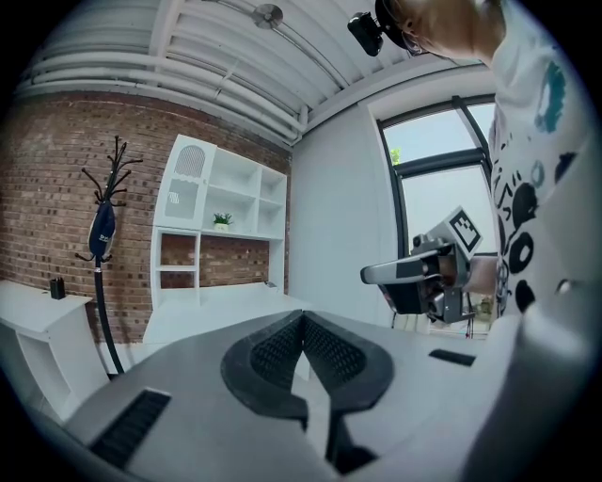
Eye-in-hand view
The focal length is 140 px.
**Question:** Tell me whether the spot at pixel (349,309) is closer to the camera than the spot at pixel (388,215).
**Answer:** No.

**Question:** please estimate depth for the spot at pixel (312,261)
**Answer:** Depth: 147.1cm.

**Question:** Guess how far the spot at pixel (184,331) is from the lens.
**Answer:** Roughly 48.7cm.

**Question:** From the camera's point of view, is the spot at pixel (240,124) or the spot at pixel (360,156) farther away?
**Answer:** Looks like the spot at pixel (240,124).

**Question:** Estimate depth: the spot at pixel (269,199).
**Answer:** I'd say 150.2cm.

